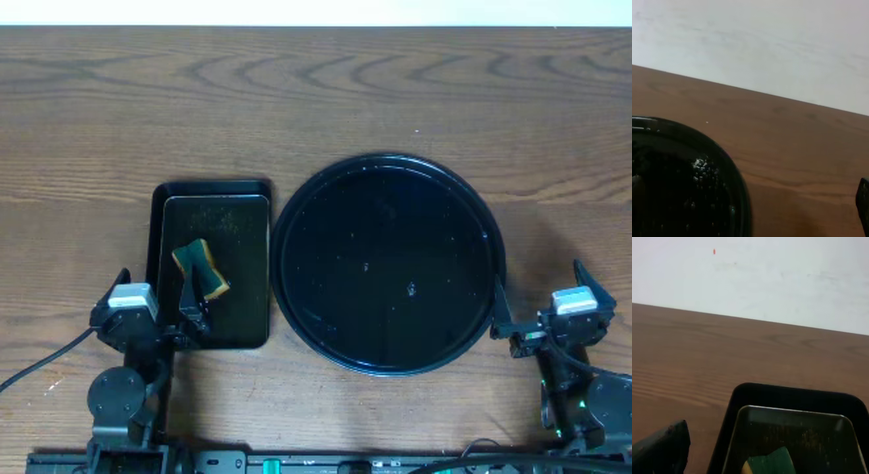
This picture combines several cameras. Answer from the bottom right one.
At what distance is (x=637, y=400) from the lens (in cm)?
34.3

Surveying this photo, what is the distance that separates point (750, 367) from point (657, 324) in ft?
0.921

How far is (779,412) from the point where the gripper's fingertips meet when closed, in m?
0.239

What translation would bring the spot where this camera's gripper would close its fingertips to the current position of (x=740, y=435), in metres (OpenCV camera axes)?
(-0.026, 0.073, 0.196)

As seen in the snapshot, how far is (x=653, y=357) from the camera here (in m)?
0.440

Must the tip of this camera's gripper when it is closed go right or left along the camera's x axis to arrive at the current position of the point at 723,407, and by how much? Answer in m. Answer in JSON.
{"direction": "left", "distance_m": 0.052}

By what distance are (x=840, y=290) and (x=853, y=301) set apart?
47 mm

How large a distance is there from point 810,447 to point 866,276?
0.439 meters

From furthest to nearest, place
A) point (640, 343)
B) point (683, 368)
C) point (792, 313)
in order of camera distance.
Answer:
point (792, 313) → point (640, 343) → point (683, 368)

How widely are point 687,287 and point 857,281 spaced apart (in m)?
0.450

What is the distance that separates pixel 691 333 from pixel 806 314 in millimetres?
302

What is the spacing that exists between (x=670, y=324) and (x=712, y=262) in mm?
187

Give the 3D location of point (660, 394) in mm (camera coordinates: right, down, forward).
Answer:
(-138, 61, 355)

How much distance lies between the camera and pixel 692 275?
586 millimetres

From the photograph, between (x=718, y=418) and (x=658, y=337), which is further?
(x=658, y=337)

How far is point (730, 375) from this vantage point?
40.1 centimetres

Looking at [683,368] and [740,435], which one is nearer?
[740,435]

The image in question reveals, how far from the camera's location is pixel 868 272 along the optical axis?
488 millimetres

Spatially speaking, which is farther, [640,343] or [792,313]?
[792,313]

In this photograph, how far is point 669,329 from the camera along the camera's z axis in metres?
0.543

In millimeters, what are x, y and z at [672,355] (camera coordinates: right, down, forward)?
(-151, 1, 448)

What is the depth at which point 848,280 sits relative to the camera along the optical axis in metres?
0.508

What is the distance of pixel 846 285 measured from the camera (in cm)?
51.6

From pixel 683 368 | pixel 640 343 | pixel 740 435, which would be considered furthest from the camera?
pixel 640 343

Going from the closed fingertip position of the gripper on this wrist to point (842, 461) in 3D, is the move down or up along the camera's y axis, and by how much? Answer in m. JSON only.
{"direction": "down", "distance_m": 0.102}

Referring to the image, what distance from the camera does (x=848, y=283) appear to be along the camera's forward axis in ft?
1.679

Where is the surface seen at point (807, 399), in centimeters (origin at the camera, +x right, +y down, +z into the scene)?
(8.7, 6.7, 31.5)
